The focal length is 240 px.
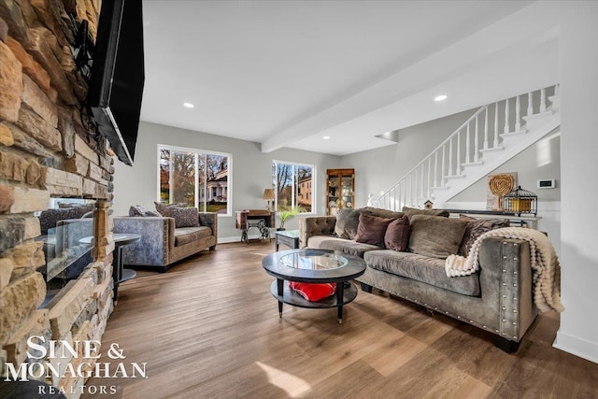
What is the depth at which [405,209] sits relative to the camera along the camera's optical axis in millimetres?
3158

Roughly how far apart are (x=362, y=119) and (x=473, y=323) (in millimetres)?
3238

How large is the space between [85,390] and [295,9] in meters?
2.80

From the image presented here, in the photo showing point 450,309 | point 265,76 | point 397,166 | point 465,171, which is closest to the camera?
point 450,309

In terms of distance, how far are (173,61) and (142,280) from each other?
2566 millimetres

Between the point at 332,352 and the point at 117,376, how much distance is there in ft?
4.20

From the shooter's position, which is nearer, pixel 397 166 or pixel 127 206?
pixel 127 206

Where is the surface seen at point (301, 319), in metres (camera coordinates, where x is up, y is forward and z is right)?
(-1.01, 2.00, 0.02)

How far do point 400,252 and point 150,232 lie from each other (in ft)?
10.4

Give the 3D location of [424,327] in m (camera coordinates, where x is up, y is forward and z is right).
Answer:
(-1.02, 1.88, 1.00)

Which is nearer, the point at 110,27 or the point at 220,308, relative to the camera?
the point at 110,27

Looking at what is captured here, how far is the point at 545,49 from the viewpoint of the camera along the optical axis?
7.29ft

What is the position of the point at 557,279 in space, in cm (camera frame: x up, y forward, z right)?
(-60, 176, 192)

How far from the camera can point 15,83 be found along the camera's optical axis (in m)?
0.61

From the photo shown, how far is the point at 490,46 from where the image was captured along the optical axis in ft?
6.63

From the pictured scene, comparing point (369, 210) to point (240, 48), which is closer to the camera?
point (240, 48)

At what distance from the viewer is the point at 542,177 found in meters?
3.31

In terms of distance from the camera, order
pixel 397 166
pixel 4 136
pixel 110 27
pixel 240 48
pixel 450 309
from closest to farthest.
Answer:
pixel 4 136, pixel 110 27, pixel 450 309, pixel 240 48, pixel 397 166

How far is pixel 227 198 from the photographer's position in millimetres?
5535

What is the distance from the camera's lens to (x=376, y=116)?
391 cm

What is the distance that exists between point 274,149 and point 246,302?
394 cm

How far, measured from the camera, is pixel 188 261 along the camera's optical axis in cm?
377

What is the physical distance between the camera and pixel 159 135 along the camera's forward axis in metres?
4.62
